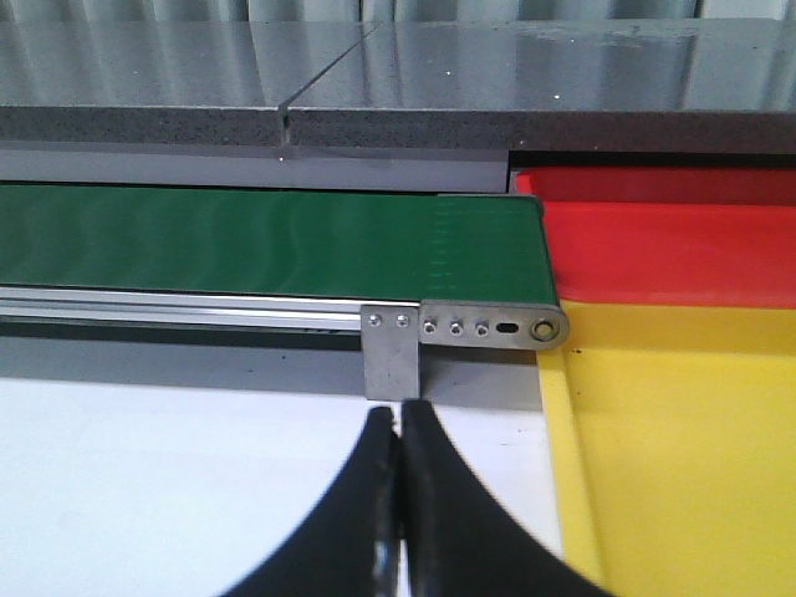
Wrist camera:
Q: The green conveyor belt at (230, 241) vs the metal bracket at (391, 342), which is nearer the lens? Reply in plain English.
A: Of the two, the green conveyor belt at (230, 241) and the metal bracket at (391, 342), the one nearest the camera is the metal bracket.
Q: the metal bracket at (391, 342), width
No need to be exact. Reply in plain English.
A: The breadth of the metal bracket at (391, 342) is about 3 cm.
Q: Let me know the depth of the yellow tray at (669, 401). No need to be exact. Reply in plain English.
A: The yellow tray at (669, 401) lies at roughly 36 cm from the camera.
